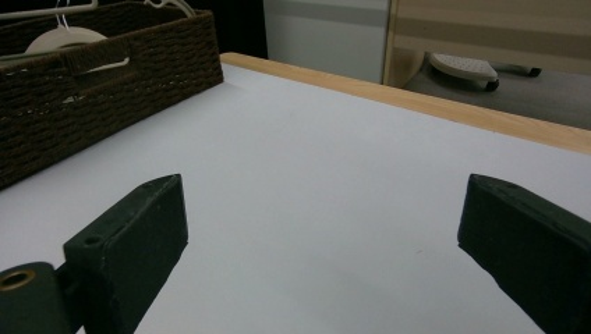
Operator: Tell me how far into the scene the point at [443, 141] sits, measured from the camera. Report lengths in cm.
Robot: Approx. 36.7 centimeters
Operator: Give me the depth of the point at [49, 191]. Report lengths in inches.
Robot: Approx. 13.8 inches
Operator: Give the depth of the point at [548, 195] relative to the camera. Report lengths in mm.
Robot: Approx. 287 millimeters
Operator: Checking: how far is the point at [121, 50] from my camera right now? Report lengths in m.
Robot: Approx. 0.401 meters
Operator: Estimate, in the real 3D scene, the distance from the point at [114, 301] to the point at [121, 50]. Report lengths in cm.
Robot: Approx. 43.2 centimeters
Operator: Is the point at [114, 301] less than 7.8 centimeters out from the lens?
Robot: Yes
